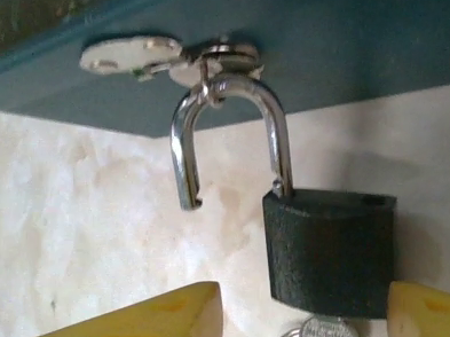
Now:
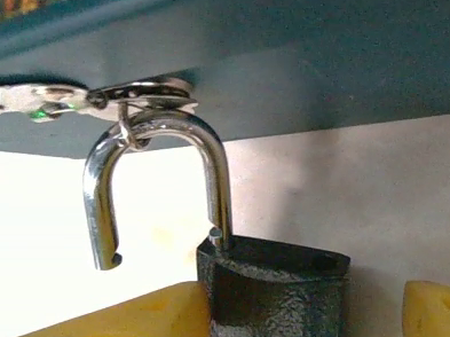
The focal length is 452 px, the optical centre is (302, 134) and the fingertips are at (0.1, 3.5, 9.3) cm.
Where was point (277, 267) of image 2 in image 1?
[331, 207]
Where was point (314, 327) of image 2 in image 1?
[365, 258]
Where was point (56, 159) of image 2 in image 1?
[143, 137]
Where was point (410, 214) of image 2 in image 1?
out of view
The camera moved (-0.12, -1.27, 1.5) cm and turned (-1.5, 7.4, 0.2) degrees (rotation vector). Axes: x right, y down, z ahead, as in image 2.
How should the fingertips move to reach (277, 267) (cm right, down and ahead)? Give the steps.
In image 1: (331, 207)
Lens distortion: small
With the camera's turn undone = (331, 207) rotated by (1.5, -7.4, -0.2) degrees = (273, 195)
Shift in y = 195 - 267 = -72 px
Pixels from centre = 195 - 134 = 61 px
Depth = (focal length * move down - pixels from centre * move ahead) / shift = (452 * (-1.27) - 61 * 1.5) / (-72) = (-574.04 - 91.5) / (-72) = -665.54 / (-72) = 9.2 cm
Right of the camera = (x - centre x) * depth / focal length = (277 - 302) * 9.2 / 452 = -0.5 cm
Down from the camera = (y - centre y) * depth / focal length = (267 - 134) * 9.2 / 452 = 2.7 cm
From the fingertips = (right, down, depth) - fingertips = (-0.5, 2.7, 9.2) - (0.1, 3.5, 9.3) = (-0.6, -0.8, -0.1) cm
Between the fingers? yes
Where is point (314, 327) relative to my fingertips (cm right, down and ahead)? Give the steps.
In image 1: (365, 258)
Lens distortion: small
With the camera's turn undone = (365, 258) rotated by (1.5, -7.4, -0.2) degrees = (306, 244)
Shift in y = 244 - 327 = -83 px
Pixels from centre = 244 - 134 = 110 px
Depth = (focal length * move down - pixels from centre * move ahead) / shift = (452 * (-1.27) - 110 * 1.5) / (-83) = (-574.04 - 165) / (-83) = -739.04 / (-83) = 8.9 cm
Right of the camera = (x - centre x) * depth / focal length = (314 - 302) * 8.9 / 452 = 0.2 cm
Down from the camera = (y - centre y) * depth / focal length = (327 - 134) * 8.9 / 452 = 3.8 cm
From the fingertips = (right, down, depth) - fingertips = (0.2, 3.8, 8.9) - (0.1, 3.5, 9.3) = (0.1, 0.3, -0.4) cm
Between the fingers? yes
